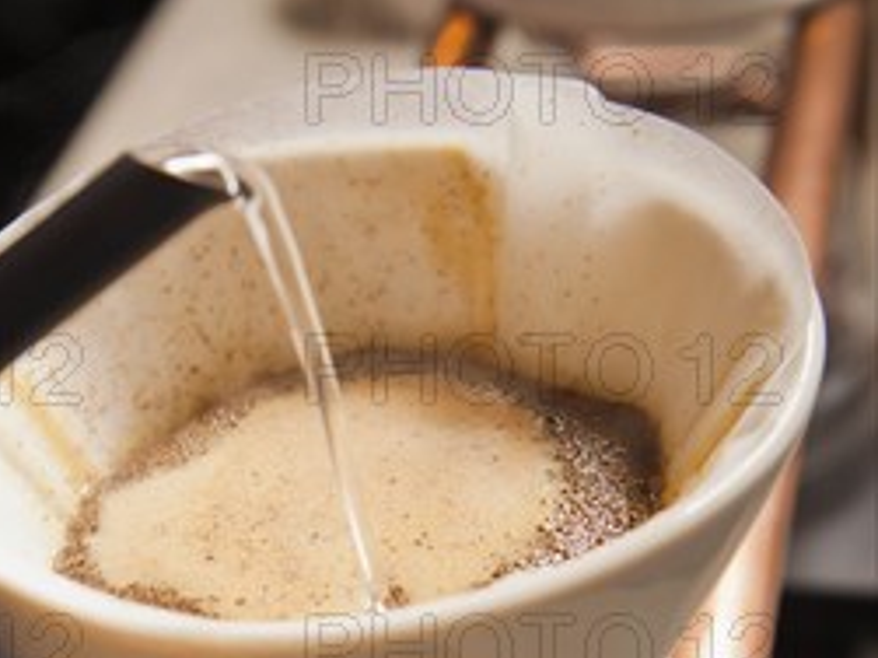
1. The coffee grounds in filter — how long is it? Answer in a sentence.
The estimated length of the coffee grounds in filter is 7.9 centimetres.
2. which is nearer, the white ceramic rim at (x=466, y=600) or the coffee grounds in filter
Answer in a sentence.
Weighing the white ceramic rim at (x=466, y=600) against the coffee grounds in filter for camera distance, the nearer is the white ceramic rim.
